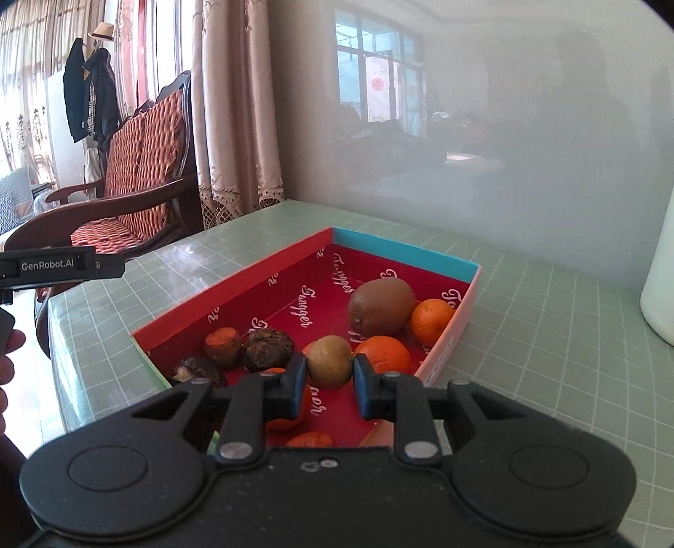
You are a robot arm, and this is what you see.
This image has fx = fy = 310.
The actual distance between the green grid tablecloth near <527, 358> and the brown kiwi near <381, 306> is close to 0.135 m.
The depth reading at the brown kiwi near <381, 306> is 0.233 m.
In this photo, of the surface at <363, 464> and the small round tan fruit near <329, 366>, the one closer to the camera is the surface at <363, 464>.
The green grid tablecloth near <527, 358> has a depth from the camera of 0.221 m.
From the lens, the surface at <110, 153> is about 1.467 m away.
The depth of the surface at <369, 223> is 0.501 m.
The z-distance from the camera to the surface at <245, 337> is 0.261 m.
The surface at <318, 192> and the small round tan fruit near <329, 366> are 0.583 m apart.
